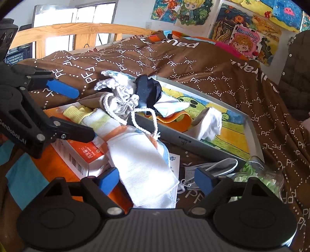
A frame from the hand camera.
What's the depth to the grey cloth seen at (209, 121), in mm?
282
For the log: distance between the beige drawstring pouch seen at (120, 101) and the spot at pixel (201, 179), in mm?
136
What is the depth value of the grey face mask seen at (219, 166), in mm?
189
